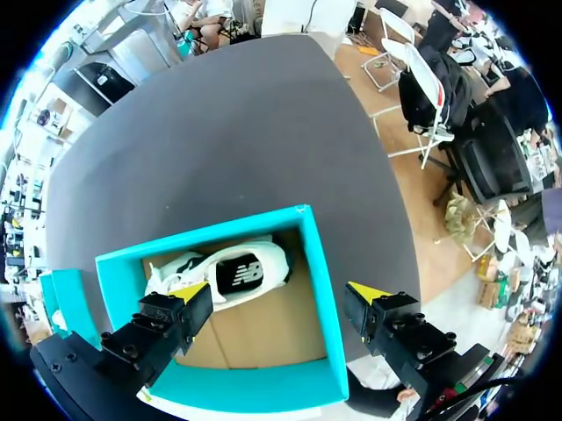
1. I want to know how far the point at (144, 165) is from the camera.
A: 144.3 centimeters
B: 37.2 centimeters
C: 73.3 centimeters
B
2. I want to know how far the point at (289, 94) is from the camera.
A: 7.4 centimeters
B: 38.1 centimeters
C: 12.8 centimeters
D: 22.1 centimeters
B
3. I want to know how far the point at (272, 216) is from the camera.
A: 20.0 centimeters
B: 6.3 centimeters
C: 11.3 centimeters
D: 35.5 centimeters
A
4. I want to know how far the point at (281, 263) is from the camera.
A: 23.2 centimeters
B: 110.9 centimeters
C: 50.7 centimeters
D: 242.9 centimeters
A
